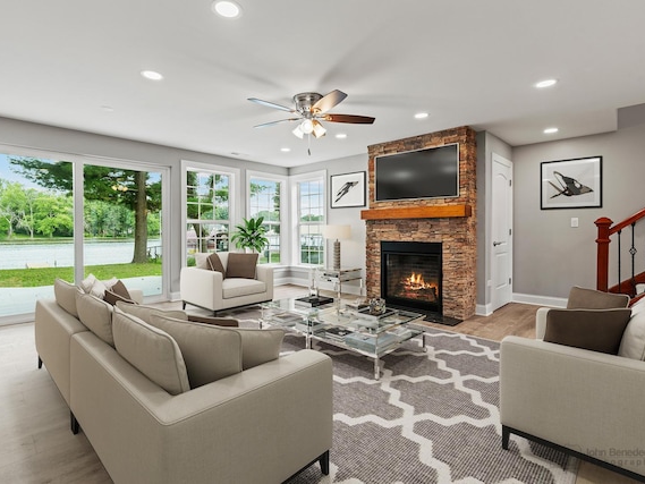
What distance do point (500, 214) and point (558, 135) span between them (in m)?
1.30

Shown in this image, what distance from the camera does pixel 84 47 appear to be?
2.44 m

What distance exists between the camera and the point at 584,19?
86.7 inches

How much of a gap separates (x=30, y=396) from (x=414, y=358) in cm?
299

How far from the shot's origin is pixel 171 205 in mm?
5442

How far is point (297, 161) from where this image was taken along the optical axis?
6.68m

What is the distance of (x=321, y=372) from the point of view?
1534mm

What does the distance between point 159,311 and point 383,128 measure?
3.80m

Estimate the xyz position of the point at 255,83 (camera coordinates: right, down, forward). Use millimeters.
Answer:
(-611, -1442, 3083)

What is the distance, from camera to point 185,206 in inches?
220

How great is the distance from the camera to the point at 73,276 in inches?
180

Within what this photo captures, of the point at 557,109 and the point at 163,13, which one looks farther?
the point at 557,109

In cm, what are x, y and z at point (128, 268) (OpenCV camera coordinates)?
(-296, 40, 511)

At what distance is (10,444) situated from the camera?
1.82 meters

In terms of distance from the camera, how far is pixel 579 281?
4.97 metres

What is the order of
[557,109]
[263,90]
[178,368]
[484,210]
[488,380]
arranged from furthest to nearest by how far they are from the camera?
[484,210] > [557,109] > [263,90] > [488,380] > [178,368]

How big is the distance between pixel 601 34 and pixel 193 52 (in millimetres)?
2865

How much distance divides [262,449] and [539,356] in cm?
136

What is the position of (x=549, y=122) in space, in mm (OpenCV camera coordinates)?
(2796, -1470, 4299)

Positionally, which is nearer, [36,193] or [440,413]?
[440,413]

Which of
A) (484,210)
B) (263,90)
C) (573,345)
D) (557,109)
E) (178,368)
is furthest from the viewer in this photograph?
(484,210)

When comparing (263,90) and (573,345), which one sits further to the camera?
(263,90)

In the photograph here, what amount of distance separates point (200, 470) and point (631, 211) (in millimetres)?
5744
